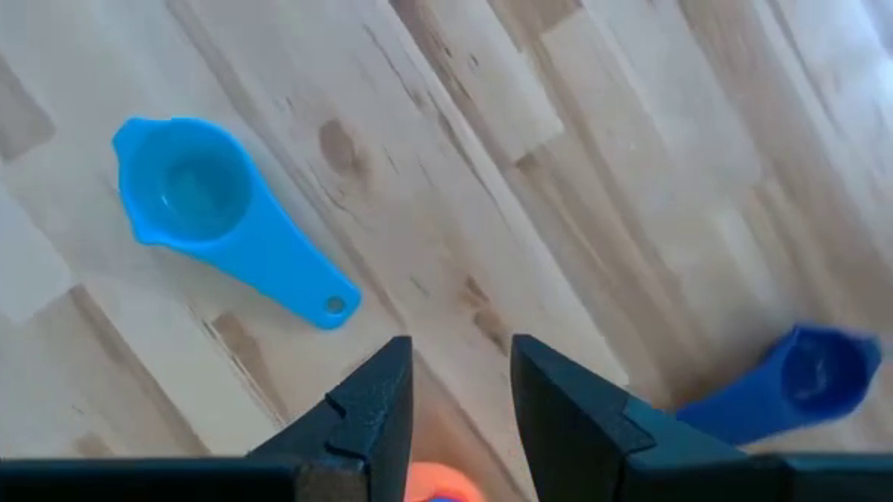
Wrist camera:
(1) Estimate the distance from the fingertips to the short flat handle. Reply in plain English.
Solution: Looks like 15.8 cm.
(2) gripper cam: up or down to line up with the deeper blue scoop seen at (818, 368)? Reply in plain English.
Solution: Should be down.
(3) The deeper blue scoop on the left side of the tool?
Solution: No.
(4) How much distance separates the camera from the deeper blue scoop? Reply in plain English.
Solution: That's 27.3 cm.
